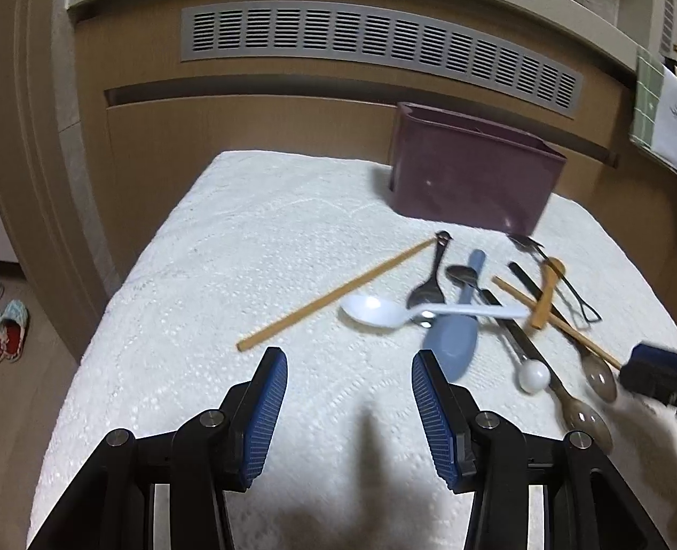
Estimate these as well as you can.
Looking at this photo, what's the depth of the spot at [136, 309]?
Roughly 20.3 cm
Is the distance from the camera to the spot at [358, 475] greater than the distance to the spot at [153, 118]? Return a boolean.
False
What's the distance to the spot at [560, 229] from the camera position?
Roughly 37.2 cm
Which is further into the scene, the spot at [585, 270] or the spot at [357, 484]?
The spot at [585, 270]
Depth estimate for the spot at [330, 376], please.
Roughly 18.6 cm
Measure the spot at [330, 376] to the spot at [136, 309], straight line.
Roughly 14.5 cm
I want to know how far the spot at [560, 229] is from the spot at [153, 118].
Roughly 60.3 cm
